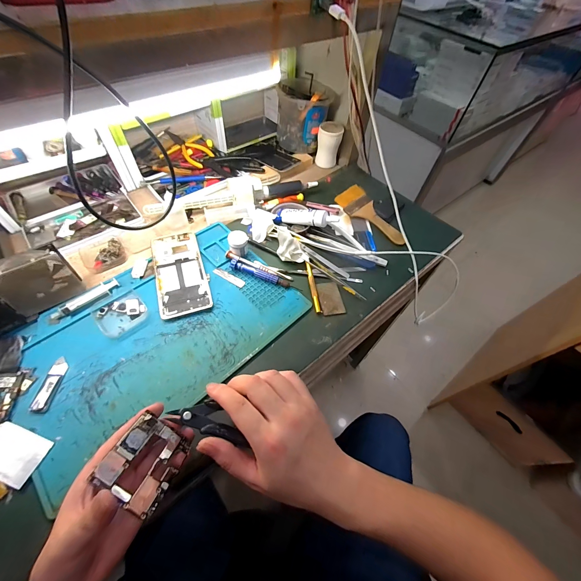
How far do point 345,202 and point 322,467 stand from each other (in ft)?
1.568

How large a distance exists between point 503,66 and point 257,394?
1.323 m

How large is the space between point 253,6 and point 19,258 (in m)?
0.412

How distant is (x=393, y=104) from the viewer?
110.9cm

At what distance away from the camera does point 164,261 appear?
45.8 cm

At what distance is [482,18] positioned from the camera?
963 mm

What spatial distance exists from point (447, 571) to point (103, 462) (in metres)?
0.309

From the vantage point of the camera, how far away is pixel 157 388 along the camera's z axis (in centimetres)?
35.5

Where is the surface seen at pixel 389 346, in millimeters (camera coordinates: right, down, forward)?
(424, 241, 1190)

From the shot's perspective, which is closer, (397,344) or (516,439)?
(516,439)

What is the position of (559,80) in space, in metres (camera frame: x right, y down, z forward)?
(1.377, -1.073, 1.419)

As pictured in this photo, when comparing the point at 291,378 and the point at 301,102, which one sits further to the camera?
the point at 301,102

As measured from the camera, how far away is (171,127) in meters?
0.621

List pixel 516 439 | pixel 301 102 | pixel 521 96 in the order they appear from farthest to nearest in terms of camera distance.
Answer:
1. pixel 521 96
2. pixel 516 439
3. pixel 301 102

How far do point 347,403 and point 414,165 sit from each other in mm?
1031

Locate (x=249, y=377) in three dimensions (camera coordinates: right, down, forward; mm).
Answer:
(-40, 85, 273)

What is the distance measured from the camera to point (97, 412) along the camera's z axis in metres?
0.334

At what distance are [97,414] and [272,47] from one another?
525mm

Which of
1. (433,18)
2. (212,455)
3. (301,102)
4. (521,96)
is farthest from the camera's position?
(521,96)

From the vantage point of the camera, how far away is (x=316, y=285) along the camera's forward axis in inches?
18.07

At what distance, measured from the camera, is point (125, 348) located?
383 mm

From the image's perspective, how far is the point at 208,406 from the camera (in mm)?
268
